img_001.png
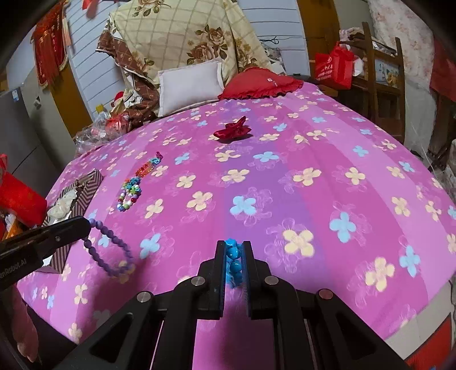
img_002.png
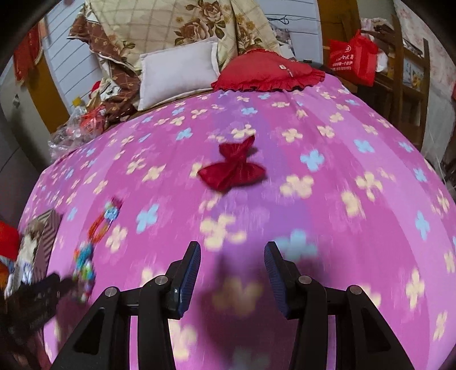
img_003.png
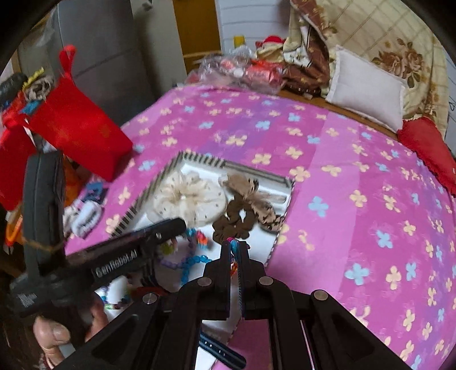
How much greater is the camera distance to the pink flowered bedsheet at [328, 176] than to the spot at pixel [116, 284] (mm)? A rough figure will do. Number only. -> 90
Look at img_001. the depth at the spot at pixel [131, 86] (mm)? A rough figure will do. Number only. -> 849
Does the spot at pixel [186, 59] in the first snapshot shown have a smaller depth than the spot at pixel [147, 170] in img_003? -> No
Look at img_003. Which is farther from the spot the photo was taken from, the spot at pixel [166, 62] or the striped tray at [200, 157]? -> spot at pixel [166, 62]
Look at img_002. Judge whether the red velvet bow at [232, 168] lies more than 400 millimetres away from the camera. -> No
